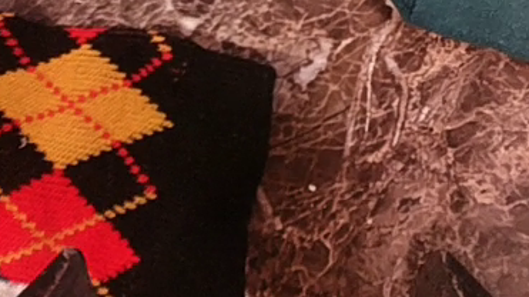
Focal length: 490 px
> A vertical line starts at the photo's centre and slides sideways. To cross the argyle sock at column 33, row 140 before reaching a side edge, which way should it slide, left or right?
[A] left [B] right
A
> If a vertical line through the gripper splits the frame and I delete the piece lacking the argyle sock at column 33, row 140, is it the left or right piece that gets deleted?
[A] right [B] left
A
